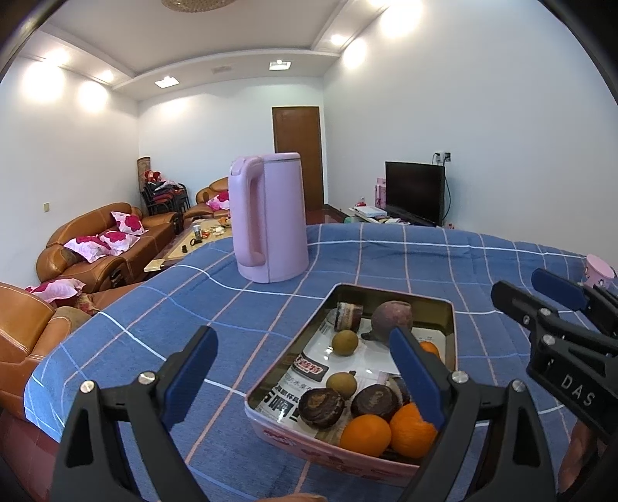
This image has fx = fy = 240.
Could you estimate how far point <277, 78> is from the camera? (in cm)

335.2 cm.

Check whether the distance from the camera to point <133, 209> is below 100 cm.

No.

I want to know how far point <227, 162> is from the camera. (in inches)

148.0 in.

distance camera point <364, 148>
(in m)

2.651 m.

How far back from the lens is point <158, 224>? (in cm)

272.8 cm.

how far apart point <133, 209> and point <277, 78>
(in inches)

131.9 in.

